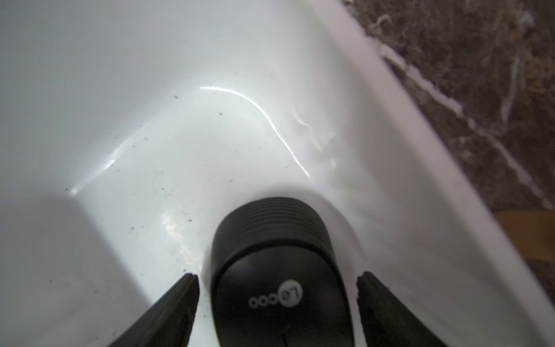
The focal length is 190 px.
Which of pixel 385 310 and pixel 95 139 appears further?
pixel 95 139

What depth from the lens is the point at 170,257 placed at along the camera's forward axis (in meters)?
0.108

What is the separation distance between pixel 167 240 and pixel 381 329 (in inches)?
4.26

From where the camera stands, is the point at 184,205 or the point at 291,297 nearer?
the point at 291,297

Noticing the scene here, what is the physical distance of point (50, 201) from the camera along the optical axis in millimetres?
108

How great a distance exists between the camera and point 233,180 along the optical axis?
107 mm

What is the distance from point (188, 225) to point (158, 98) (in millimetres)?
66

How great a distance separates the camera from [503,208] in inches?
4.21

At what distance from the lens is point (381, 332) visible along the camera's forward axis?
0.247ft

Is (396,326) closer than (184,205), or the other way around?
(396,326)

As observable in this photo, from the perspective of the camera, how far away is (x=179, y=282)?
0.086 meters

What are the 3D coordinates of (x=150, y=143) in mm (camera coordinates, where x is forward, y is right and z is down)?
(106, -68, -16)

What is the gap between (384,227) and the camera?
10.8cm

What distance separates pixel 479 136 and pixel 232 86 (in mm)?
137

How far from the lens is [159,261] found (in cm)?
10.8

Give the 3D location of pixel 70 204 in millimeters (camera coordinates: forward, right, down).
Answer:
(108, -114, 16)

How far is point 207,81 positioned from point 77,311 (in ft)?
0.441
